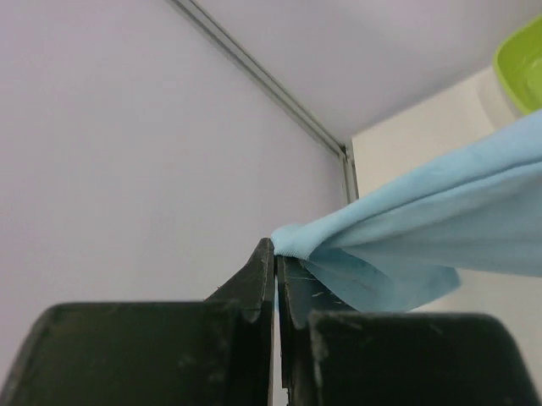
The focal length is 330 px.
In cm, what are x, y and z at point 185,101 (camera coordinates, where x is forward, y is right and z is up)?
(53.4, -14.6, 16.5)

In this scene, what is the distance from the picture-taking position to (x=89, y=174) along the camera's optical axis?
37.0cm

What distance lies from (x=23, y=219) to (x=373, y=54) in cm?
68.0

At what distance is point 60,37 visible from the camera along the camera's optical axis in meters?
0.402

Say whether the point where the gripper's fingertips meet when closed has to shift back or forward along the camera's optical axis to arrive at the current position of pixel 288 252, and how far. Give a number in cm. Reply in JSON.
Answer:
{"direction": "back", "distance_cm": 2.9}

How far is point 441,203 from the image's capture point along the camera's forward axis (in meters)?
0.127

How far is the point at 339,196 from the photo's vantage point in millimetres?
849

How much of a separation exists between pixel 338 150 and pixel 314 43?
0.313m

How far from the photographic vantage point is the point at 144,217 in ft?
1.328

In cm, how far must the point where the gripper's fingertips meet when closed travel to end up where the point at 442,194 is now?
7.1

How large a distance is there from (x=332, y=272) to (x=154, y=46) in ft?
1.710

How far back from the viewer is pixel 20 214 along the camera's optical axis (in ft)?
1.004

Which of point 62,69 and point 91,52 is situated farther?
point 91,52

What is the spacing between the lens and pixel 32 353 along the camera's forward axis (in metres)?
0.032

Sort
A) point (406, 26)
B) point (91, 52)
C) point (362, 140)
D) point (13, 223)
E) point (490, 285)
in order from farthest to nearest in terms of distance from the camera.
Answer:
point (362, 140) → point (406, 26) → point (490, 285) → point (91, 52) → point (13, 223)

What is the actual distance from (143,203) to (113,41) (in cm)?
24.5

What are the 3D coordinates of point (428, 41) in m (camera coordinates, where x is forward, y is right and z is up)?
(0.673, 0.316, 0.333)

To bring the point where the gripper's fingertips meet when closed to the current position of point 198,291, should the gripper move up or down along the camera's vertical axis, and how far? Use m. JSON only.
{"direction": "down", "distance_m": 0.095}

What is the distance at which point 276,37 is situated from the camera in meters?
0.677

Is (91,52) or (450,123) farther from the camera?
(450,123)

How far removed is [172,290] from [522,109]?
0.604 meters

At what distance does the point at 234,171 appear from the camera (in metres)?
0.568

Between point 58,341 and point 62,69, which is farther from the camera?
point 62,69

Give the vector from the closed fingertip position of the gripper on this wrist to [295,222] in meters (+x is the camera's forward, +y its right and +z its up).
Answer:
(0.504, 0.038, -0.019)

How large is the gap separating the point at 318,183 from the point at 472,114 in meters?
0.352

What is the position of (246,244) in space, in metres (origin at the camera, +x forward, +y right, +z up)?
(0.528, -0.045, -0.066)

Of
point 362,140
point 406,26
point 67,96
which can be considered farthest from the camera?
point 362,140
